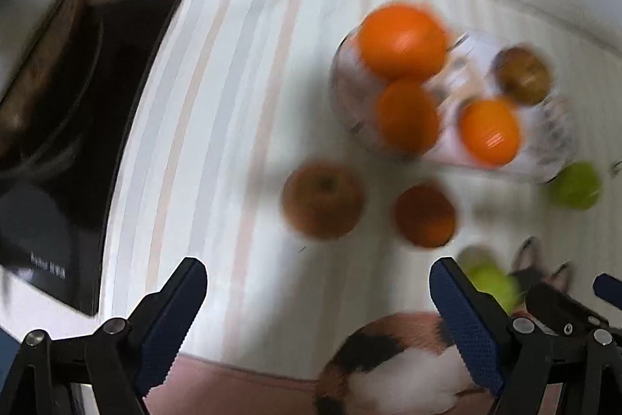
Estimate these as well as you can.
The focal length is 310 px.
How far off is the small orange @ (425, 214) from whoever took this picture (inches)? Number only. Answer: 8.7
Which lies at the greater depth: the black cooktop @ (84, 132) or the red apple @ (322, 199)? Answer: black cooktop
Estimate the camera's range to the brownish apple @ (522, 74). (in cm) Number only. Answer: 24.2
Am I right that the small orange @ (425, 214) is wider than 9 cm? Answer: Nope.
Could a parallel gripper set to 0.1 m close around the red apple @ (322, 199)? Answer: Yep.
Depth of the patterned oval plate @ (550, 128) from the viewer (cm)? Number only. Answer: 27.8
